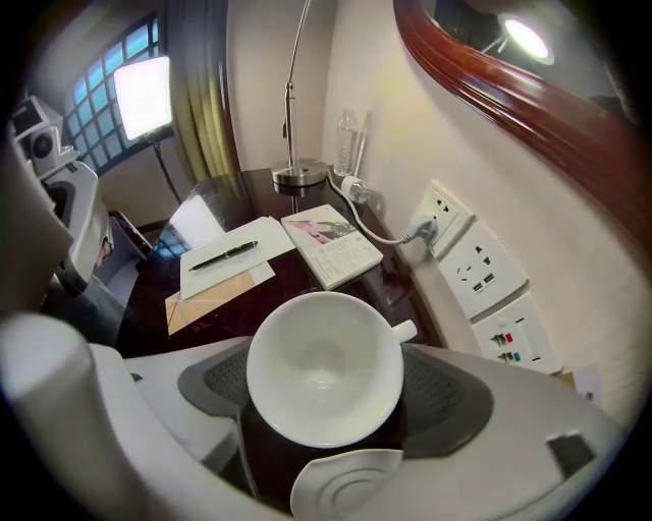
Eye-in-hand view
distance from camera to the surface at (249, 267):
234 mm.
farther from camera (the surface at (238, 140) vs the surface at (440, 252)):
The surface at (238, 140).
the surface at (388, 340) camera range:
76 mm.
